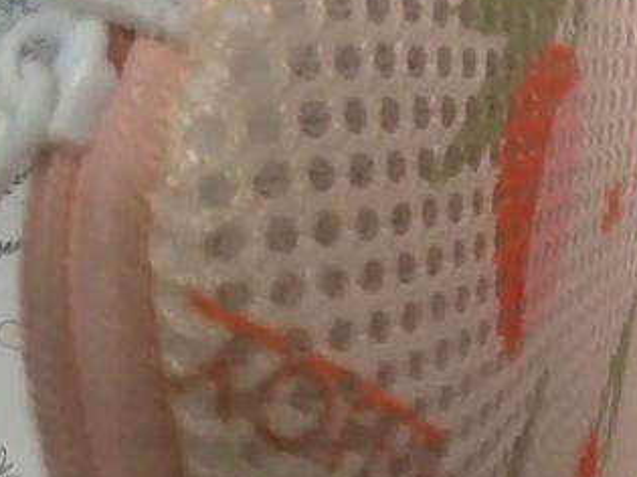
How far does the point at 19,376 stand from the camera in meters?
0.219

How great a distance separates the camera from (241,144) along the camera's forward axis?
5.3 cm

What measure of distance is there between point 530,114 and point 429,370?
0.080ft

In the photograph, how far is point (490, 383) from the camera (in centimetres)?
7.4

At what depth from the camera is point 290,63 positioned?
55 millimetres

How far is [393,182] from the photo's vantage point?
0.061 metres

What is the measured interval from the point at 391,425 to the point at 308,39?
27 millimetres

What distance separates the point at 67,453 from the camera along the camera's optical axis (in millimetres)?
57

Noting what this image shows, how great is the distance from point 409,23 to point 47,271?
2.9 cm

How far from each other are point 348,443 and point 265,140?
0.022 m

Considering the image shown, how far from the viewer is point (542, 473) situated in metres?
0.090

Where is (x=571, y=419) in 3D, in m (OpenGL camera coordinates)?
(0.029, -0.021, -0.096)

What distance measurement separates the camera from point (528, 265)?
0.078 m

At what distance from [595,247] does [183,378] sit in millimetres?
56

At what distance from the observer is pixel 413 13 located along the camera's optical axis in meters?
0.062

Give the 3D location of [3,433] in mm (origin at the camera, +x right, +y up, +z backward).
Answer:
(-77, -48, -210)

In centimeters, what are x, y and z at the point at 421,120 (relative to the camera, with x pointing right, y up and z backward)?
(0.7, 0.8, -6.3)
